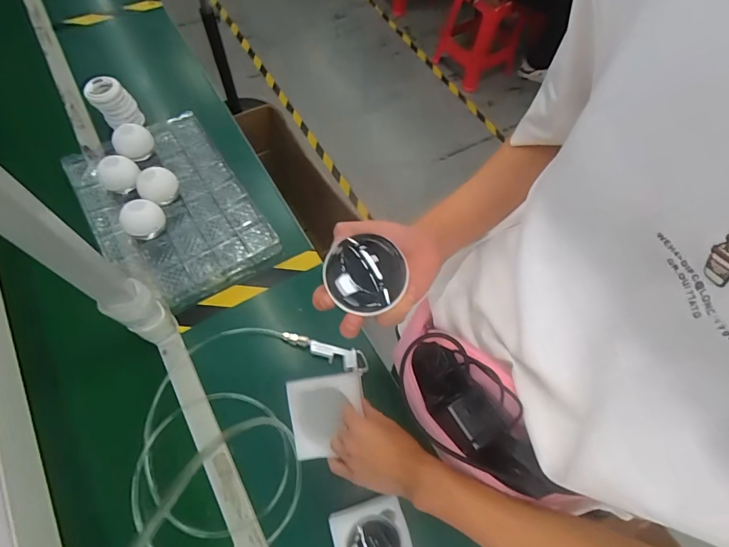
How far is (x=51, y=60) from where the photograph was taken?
1079 millimetres

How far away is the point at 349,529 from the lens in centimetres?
55.8

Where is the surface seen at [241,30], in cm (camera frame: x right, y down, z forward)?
(-75.8, -149.7, 243.0)

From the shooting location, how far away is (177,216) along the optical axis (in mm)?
861

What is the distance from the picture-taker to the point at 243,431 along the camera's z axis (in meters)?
0.694

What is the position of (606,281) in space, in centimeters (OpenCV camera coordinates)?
(18.5, 0.6, 30.2)

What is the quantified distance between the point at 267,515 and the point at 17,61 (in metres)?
1.303

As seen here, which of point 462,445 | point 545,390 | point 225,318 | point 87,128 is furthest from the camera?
point 87,128

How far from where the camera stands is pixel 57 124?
116.9 centimetres

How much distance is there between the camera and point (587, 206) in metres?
0.304

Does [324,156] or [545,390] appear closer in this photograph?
[545,390]

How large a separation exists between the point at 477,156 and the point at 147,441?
1.931 meters

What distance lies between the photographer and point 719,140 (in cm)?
21.6

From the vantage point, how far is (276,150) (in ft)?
4.948

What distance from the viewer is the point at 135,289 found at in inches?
23.63

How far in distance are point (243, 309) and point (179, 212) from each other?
0.914ft

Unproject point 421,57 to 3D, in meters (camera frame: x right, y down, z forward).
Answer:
(0.351, -1.343, 2.448)

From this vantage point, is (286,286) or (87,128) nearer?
(286,286)

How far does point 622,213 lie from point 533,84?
8.204 ft

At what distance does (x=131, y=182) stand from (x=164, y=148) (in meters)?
0.133

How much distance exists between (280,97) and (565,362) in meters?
2.364

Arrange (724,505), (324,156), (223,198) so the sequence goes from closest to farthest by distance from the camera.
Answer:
(724,505), (223,198), (324,156)

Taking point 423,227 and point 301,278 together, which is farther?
point 301,278
